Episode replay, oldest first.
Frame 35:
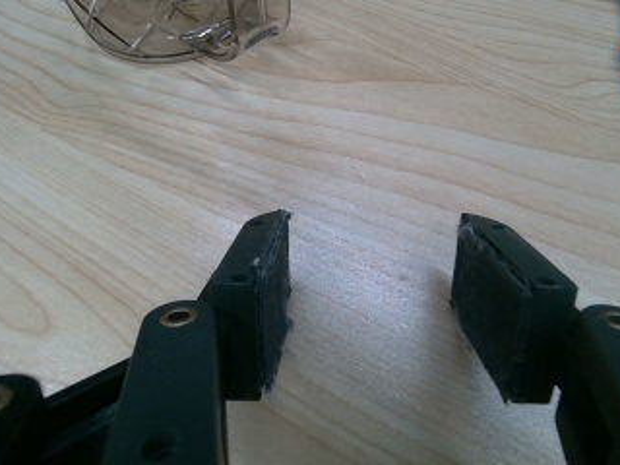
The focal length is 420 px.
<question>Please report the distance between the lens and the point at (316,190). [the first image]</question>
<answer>12.6 cm</answer>
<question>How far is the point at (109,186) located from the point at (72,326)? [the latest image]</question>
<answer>4.3 cm</answer>
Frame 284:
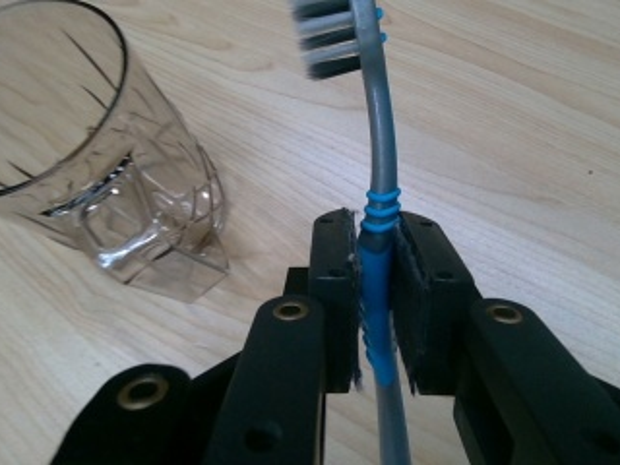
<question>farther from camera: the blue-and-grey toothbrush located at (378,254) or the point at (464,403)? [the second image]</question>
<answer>The blue-and-grey toothbrush located at (378,254)</answer>
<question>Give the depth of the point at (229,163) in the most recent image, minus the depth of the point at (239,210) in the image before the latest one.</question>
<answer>11.2 cm</answer>
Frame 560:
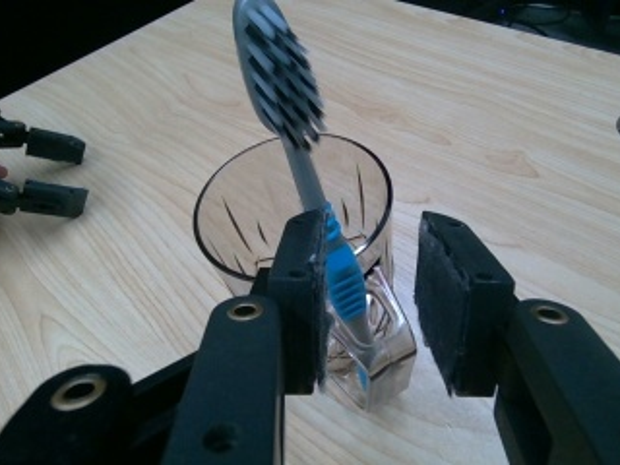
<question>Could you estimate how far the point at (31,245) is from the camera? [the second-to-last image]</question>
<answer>23.9 cm</answer>
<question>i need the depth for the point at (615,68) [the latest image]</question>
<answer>33.4 cm</answer>
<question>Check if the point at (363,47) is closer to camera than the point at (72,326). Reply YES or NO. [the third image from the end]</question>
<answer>NO</answer>
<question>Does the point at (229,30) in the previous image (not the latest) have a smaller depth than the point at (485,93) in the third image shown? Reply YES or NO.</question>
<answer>YES</answer>
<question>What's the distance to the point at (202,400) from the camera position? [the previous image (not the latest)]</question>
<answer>6.5 cm</answer>
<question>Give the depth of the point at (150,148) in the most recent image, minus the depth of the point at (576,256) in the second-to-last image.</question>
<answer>18.8 cm</answer>
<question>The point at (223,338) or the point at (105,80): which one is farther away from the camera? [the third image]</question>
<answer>The point at (105,80)</answer>
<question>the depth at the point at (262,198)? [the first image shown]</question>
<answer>12.5 cm</answer>
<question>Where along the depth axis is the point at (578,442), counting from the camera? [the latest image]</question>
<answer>4.8 cm</answer>
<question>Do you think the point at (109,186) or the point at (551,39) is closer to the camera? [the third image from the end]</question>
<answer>The point at (109,186)</answer>
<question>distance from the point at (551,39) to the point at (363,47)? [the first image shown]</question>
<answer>7.4 cm</answer>
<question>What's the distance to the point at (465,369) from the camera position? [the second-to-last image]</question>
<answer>7.5 cm</answer>
